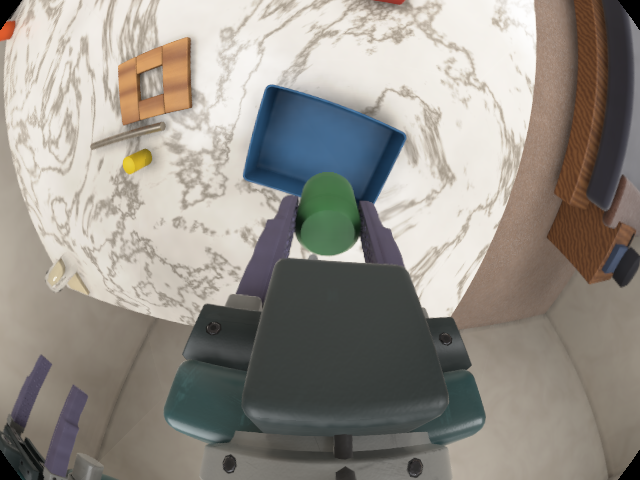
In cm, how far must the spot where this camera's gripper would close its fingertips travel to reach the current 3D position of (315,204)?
3.0

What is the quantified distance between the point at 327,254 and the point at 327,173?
68mm

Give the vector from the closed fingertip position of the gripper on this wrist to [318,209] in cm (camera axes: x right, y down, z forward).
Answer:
(-0.7, 0.5, -3.1)

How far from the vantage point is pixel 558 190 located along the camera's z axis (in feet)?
3.020

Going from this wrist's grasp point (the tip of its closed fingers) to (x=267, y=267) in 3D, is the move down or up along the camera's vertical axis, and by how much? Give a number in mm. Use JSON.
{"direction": "down", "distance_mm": 35}

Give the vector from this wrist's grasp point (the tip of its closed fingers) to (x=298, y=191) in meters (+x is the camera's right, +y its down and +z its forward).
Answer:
(-0.035, -0.043, 0.141)

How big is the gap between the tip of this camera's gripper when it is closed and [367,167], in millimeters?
195

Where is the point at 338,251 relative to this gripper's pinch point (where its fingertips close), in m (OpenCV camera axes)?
(0.006, 0.031, -0.015)

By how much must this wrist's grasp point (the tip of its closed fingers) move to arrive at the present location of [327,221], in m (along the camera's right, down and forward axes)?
(-0.001, 0.012, -0.027)

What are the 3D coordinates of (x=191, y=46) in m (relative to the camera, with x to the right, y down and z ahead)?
(-0.193, -0.291, 0.220)

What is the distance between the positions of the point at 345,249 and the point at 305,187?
0.061m

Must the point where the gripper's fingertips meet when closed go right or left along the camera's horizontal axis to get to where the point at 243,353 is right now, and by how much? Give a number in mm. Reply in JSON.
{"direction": "left", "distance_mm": 25}

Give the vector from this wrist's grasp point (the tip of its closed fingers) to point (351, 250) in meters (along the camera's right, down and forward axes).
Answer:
(0.052, 0.042, 0.255)

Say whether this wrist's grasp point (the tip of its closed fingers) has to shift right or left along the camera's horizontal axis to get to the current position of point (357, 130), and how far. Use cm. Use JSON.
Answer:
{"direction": "right", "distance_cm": 4.7}

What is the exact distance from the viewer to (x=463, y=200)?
0.353 metres

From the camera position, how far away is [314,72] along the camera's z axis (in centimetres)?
25.6

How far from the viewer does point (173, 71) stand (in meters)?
0.232

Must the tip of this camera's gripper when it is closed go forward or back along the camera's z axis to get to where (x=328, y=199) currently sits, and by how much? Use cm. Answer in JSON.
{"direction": "back", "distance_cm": 3.0}

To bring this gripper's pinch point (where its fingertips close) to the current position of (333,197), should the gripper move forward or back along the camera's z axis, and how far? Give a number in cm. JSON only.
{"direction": "back", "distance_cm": 2.8}

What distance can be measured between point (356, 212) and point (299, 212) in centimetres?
3.6
